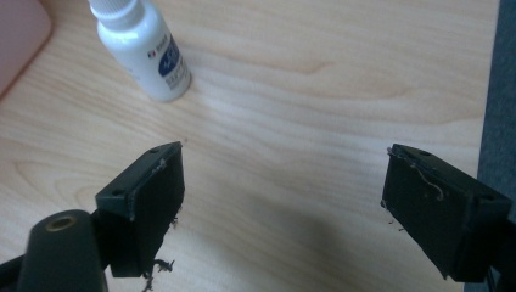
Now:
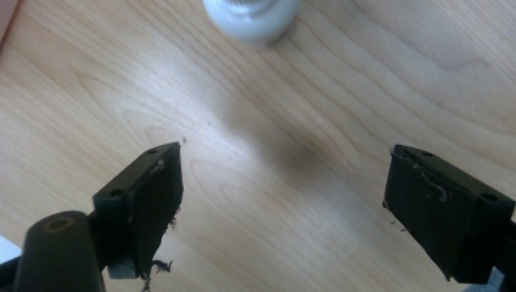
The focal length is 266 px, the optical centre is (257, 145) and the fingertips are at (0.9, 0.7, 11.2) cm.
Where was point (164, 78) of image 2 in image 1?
[95, 143]
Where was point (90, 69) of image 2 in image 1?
[28, 156]
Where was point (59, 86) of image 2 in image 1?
out of view
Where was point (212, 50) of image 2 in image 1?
[133, 112]
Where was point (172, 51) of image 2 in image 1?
[101, 122]
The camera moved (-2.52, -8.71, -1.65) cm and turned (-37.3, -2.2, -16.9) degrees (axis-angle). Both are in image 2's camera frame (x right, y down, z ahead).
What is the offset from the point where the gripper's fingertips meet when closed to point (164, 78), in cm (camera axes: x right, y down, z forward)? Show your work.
In image 1: (95, 143)
Lens distortion: small
With the camera's turn undone = (95, 143) rotated by (37.3, 2.2, 16.9) degrees = (97, -125)
Shift in y = -125 - 78 = -203 px
Pixels from centre = -125 - 145 = -270 px
Depth = (focal length * move down - pixels from centre * move ahead) / shift = (266 * (-8.71) - (-270) * (-1.65)) / (-203) = (-2316.86 - 445.5) / (-203) = -2762.36 / (-203) = 13.6 cm
Right of the camera = (x - centre x) * depth / focal length = (164 - 257) * 13.6 / 266 = -4.8 cm
Down from the camera = (y - centre y) * depth / focal length = (78 - 145) * 13.6 / 266 = -3.4 cm
From the fingertips = (right, down, depth) - fingertips = (-4.8, -3.4, 13.6) - (0.9, 0.7, 11.2) = (-5.7, -4.1, 2.4) cm
Between the fingers? no
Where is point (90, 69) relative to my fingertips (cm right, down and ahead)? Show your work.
In image 1: (28, 156)
Lens distortion: small
With the camera's turn undone = (28, 156) rotated by (37.3, 2.2, 16.9) degrees = (13, -132)
Shift in y = -132 - 69 = -201 px
Pixels from centre = -132 - 145 = -277 px
Depth = (focal length * move down - pixels from centre * move ahead) / shift = (266 * (-8.71) - (-277) * (-1.65)) / (-201) = (-2316.86 - 457.05) / (-201) = -2773.91 / (-201) = 13.8 cm
Right of the camera = (x - centre x) * depth / focal length = (90 - 257) * 13.8 / 266 = -8.7 cm
Down from the camera = (y - centre y) * depth / focal length = (69 - 145) * 13.8 / 266 = -3.9 cm
From the fingertips = (right, down, depth) - fingertips = (-8.7, -3.9, 13.8) - (0.9, 0.7, 11.2) = (-9.6, -4.6, 2.6) cm
Between the fingers? no
